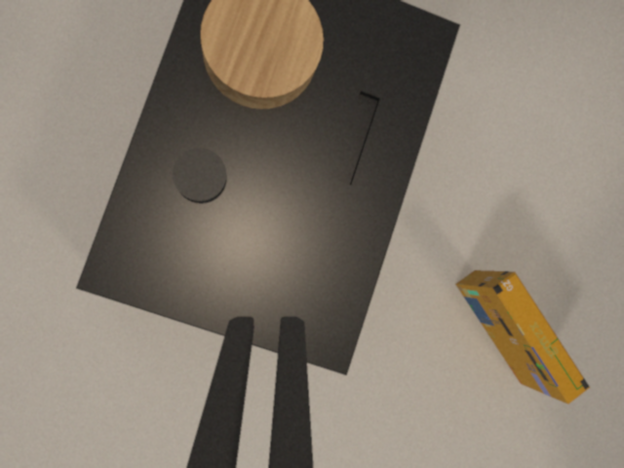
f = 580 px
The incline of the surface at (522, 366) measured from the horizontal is 90 deg.
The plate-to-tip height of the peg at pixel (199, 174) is 0.9 centimetres.
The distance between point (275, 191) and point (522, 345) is 11.3 centimetres.
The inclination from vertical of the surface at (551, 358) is 90 deg.
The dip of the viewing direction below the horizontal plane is 82 deg.
